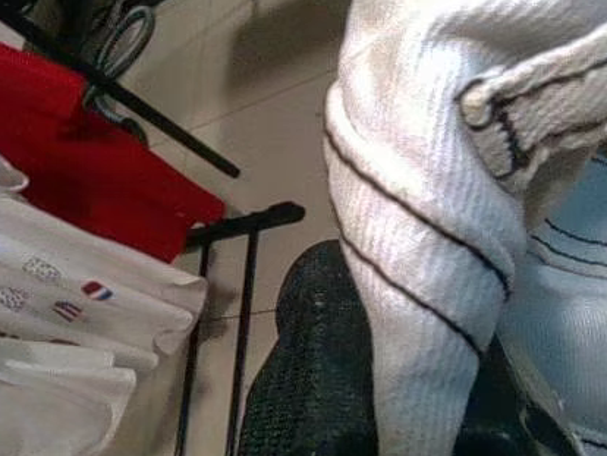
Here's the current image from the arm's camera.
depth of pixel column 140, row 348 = 97.5 cm
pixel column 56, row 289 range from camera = 88.2 cm
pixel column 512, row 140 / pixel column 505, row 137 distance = 0.2 cm
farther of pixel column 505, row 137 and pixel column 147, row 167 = Pixel column 147, row 167
